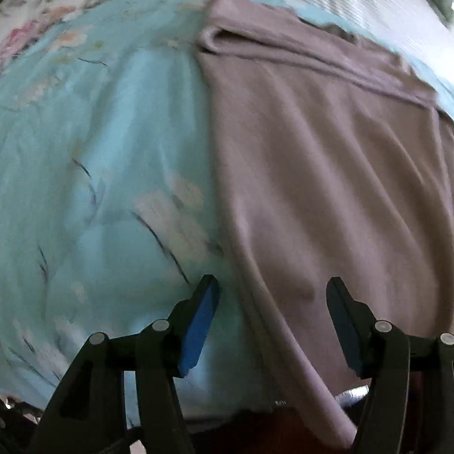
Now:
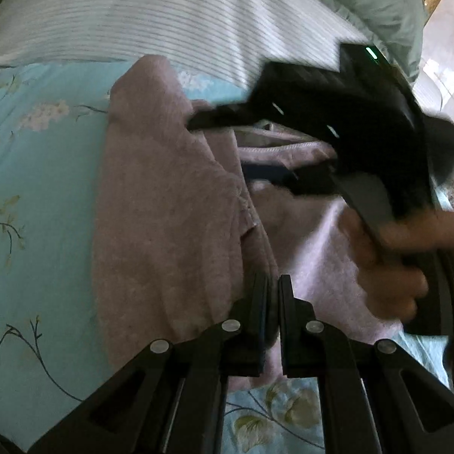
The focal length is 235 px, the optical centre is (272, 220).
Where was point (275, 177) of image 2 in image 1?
moved
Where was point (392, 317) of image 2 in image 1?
moved
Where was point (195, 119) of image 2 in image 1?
moved
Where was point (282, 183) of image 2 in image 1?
moved
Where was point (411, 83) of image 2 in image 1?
[448, 25]
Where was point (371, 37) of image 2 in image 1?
out of view
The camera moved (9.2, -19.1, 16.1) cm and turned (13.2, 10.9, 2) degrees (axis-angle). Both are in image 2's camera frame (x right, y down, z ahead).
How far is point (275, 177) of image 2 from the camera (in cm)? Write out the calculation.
Same point in image 1: it moved, so can't triangulate
Depth by eye ~ 19.0 cm
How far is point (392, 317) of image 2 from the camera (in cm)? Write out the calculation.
Same point in image 1: it moved, so can't triangulate
Depth by eye ~ 11.6 cm
